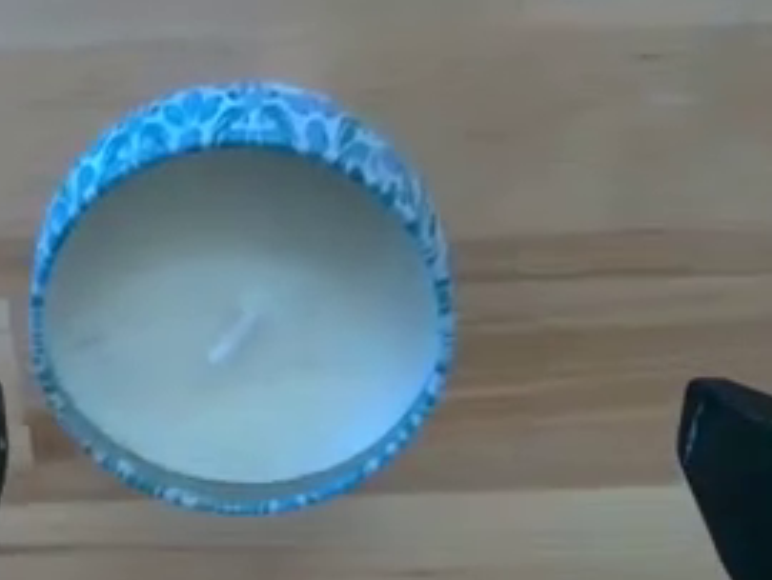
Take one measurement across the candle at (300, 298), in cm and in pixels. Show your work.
Real span ≈ 6.0 cm
Endpoints: (30, 298), (450, 298)
Span in pixels = 450 - 30 = 420 px
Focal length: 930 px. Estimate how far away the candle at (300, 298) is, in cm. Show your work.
Depth = focal length * real span / span in pixels = 930 * 6.0 / 420 = 13.3 cm
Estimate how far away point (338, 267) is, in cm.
13.5
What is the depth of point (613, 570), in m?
0.19
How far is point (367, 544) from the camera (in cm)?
18.8
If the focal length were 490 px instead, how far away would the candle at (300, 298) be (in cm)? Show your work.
Depth = focal length * real span / span in pixels = 490 * 6.0 / 420 = 7.0 cm
